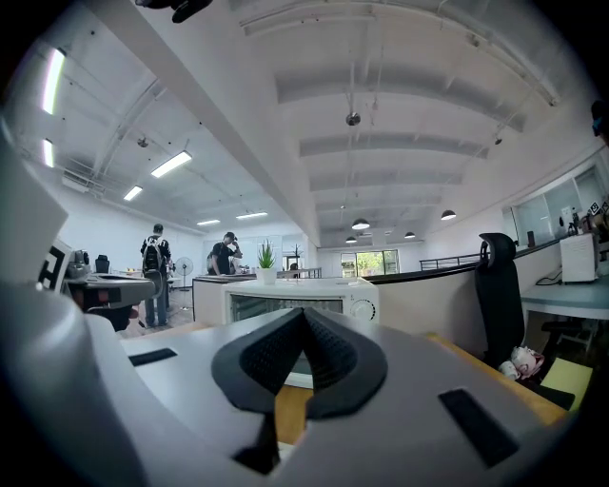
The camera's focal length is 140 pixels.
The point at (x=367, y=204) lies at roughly 4579 millimeters from the camera.
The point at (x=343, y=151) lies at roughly 2784 millimeters from the camera.
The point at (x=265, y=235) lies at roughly 5136 millimeters from the camera.
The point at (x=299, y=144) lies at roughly 2716 millimeters from the camera.
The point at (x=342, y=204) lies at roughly 4662 millimeters from the camera.
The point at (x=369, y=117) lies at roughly 1995 millimeters from the camera.
